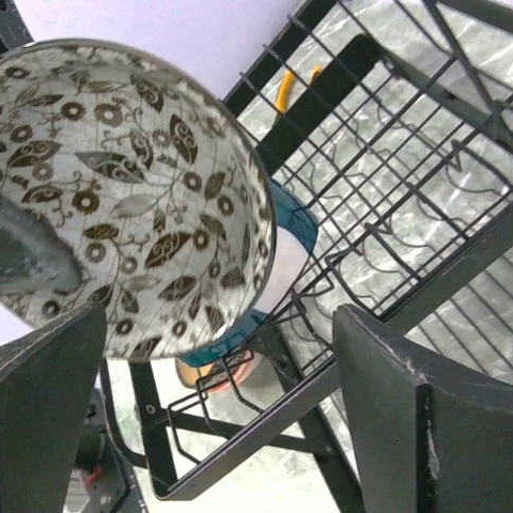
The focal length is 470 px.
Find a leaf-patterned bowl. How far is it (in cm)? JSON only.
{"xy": [86, 128], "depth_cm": 18.2}
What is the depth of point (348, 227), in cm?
52.5
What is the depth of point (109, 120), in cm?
18.0
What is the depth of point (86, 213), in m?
0.200
